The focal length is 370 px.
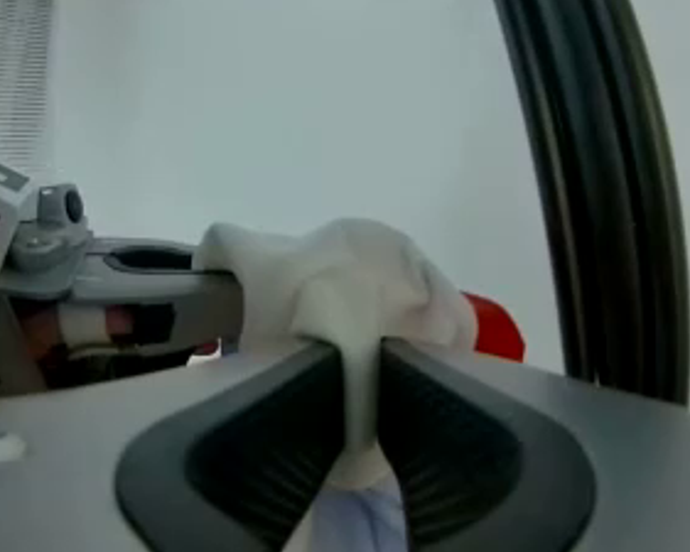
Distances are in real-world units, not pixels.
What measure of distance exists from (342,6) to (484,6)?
0.290m

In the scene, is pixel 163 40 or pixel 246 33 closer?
pixel 246 33

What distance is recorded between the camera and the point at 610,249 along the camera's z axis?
11.8 centimetres

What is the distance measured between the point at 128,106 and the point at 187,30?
0.556m

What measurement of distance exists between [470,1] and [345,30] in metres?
0.253

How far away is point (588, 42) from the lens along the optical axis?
9.7 centimetres

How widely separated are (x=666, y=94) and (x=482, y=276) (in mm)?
365

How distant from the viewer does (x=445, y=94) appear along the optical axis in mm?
510

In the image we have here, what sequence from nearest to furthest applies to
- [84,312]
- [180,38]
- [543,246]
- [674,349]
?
1. [674,349]
2. [84,312]
3. [543,246]
4. [180,38]

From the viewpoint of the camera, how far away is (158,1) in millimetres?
1016

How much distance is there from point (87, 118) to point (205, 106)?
2.562ft

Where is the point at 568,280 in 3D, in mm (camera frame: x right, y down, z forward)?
(87, 6, 136)

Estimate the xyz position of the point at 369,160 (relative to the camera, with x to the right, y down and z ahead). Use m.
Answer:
(0.043, -0.202, 0.637)

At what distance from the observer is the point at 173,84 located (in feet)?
3.378

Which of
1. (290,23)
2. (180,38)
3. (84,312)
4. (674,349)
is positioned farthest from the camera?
(180,38)

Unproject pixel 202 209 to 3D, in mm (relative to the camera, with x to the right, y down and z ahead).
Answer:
(-416, -177, 1044)

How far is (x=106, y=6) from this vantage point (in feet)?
4.056

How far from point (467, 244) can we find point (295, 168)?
39.7cm

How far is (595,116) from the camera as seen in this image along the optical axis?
0.343ft

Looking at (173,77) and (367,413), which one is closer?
(367,413)

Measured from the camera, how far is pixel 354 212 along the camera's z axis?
27.15 inches

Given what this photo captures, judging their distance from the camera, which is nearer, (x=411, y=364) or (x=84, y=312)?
(x=411, y=364)

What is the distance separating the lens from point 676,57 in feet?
0.985
